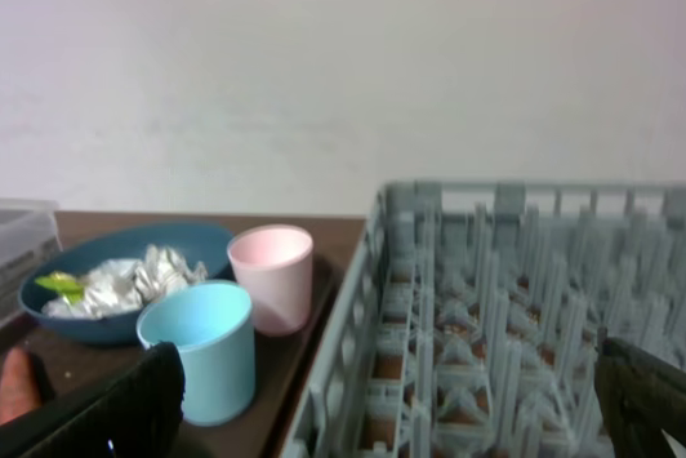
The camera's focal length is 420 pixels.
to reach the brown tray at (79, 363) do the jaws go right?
no
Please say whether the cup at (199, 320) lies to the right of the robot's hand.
no
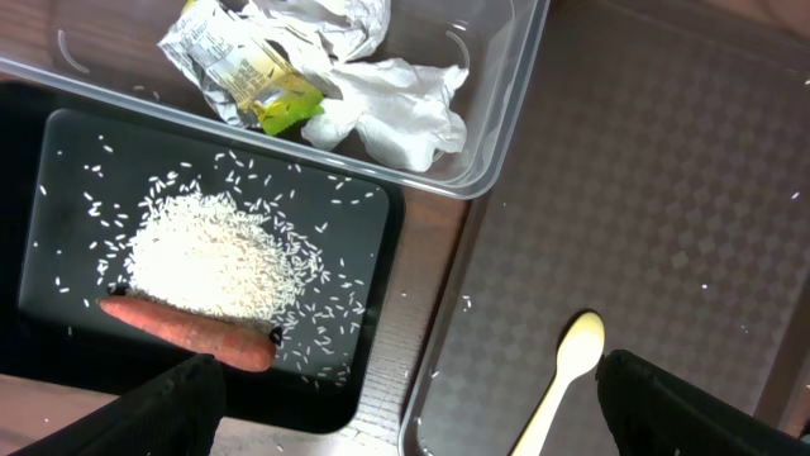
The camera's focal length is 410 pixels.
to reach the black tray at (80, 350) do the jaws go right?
no
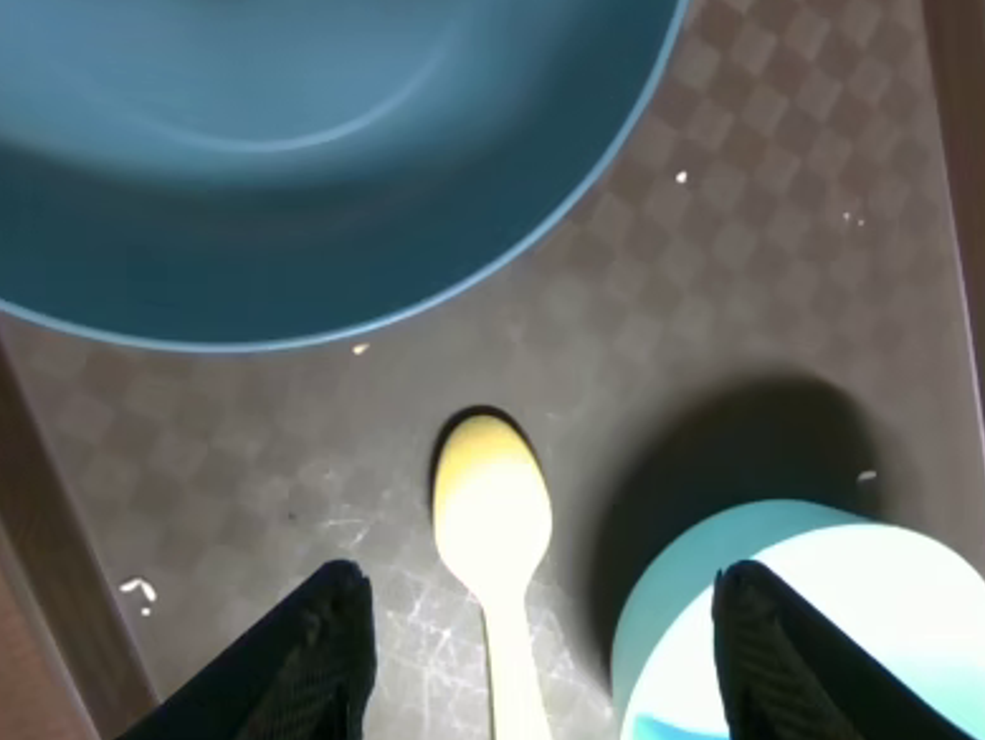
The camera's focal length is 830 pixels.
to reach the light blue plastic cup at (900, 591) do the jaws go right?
yes
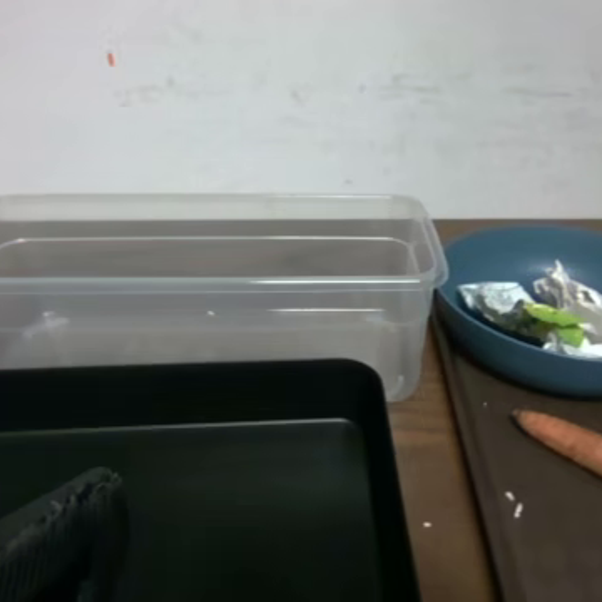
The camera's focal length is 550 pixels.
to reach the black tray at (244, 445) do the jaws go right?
no
